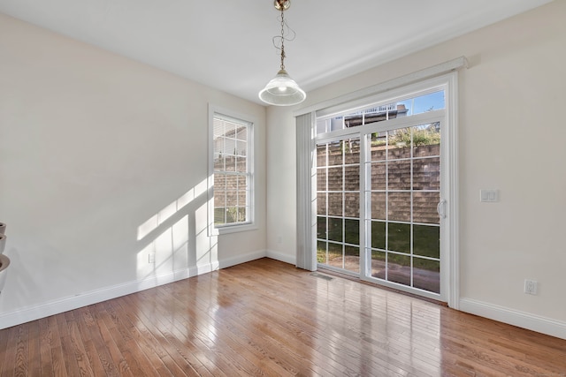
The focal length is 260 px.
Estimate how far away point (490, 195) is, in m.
2.52
